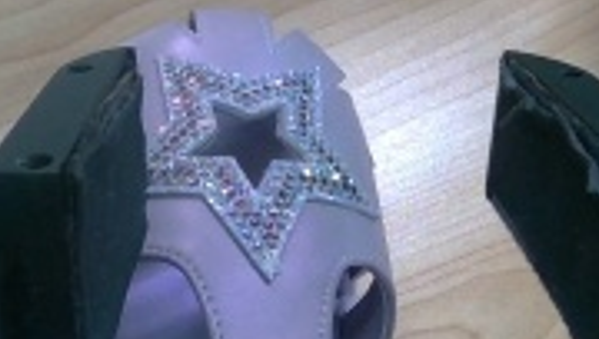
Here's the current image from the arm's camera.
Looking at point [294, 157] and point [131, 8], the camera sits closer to point [294, 157].
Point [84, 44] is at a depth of 18 centimeters.
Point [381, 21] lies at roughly 22 centimeters from the camera.
